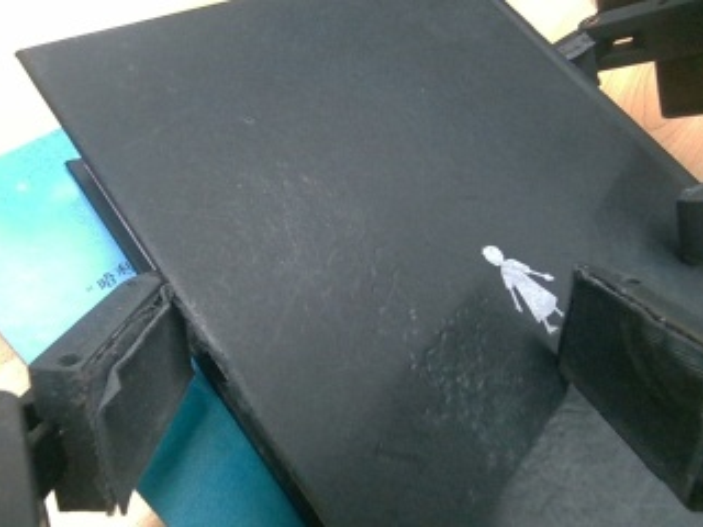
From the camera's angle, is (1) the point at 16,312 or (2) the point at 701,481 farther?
(1) the point at 16,312

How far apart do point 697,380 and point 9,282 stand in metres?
0.14

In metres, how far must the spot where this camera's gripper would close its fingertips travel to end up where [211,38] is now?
0.07

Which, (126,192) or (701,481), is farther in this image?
(126,192)

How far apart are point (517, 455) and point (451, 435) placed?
0.01 m

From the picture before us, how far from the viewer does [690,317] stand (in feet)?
0.23

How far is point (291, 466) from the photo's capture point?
7.9cm

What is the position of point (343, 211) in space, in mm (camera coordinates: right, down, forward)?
(-2, -11, 101)

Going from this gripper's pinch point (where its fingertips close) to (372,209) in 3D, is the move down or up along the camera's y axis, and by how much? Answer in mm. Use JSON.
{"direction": "up", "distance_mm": 19}

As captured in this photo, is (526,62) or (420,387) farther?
(526,62)

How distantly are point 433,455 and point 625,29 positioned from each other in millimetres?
178

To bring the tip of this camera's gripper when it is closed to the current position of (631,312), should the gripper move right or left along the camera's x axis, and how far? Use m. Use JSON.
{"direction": "right", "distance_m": 0.041}

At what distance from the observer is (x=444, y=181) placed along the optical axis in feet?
0.38

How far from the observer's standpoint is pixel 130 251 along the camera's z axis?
104mm

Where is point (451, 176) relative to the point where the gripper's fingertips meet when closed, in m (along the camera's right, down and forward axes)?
(0.021, -0.029, 0.004)

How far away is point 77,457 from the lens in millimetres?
62

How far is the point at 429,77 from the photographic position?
13.7cm

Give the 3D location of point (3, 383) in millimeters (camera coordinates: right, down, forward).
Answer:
(-101, 35, 132)

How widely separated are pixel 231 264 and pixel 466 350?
0.161 ft

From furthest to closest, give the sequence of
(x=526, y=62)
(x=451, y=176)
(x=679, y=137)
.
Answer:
(x=679, y=137) → (x=526, y=62) → (x=451, y=176)

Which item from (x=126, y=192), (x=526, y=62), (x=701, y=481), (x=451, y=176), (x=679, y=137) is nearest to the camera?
(x=701, y=481)

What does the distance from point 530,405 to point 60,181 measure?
0.421ft

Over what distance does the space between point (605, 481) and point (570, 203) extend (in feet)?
0.22

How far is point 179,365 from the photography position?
8.6 cm

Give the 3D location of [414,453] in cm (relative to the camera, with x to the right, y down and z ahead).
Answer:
(1.1, 3.4, 8.5)

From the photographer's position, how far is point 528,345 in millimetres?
100

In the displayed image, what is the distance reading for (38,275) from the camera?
0.11m
